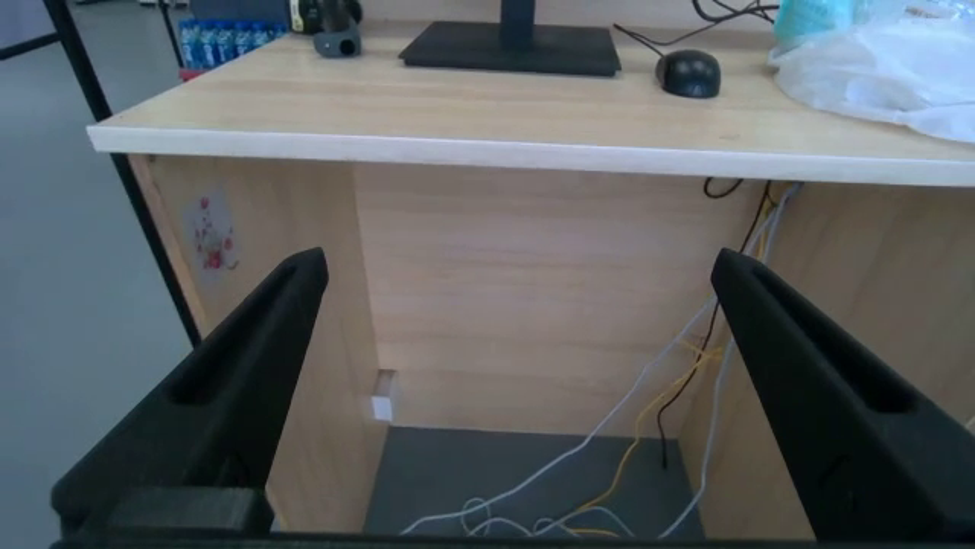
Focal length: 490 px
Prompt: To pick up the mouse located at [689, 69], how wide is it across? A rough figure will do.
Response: 5 centimetres.

